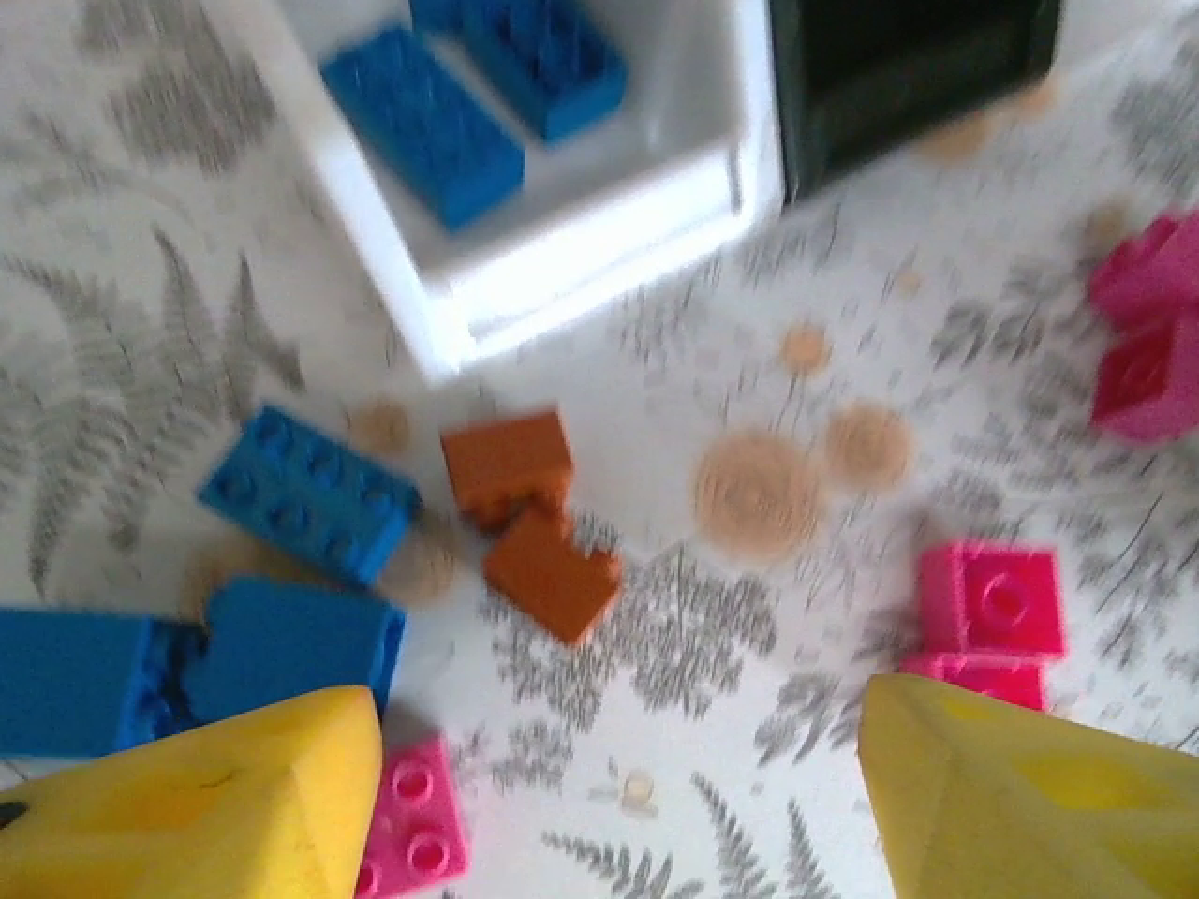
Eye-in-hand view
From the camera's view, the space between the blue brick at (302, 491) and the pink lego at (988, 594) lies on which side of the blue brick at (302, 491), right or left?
right
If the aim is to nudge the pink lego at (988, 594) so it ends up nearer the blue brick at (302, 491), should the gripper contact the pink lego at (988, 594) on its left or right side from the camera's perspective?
right
